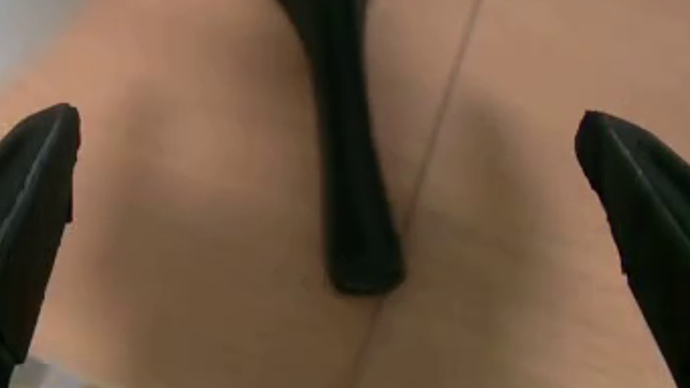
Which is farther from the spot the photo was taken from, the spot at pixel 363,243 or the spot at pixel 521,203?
The spot at pixel 521,203
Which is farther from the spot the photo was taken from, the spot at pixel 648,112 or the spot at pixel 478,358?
The spot at pixel 648,112
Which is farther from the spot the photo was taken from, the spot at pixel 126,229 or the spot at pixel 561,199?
The spot at pixel 561,199
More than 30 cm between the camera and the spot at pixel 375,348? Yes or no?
No
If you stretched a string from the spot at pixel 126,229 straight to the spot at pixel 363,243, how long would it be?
7.0 cm
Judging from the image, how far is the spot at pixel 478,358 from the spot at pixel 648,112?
11.9 cm
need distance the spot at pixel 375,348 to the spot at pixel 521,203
7.1 cm
